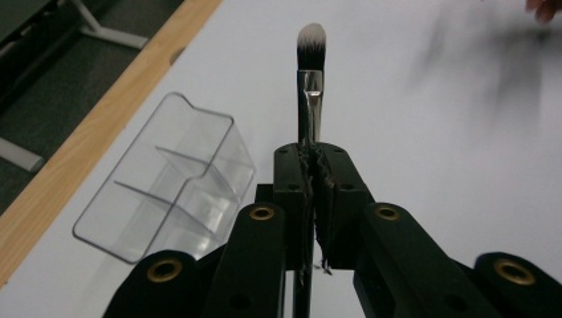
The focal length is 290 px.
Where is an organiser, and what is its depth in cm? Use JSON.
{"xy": [184, 191], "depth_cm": 19.3}
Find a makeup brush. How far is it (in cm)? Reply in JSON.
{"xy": [310, 77], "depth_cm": 8.9}
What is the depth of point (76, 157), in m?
0.383
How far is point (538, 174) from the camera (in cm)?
26.4
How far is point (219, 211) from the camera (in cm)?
25.1
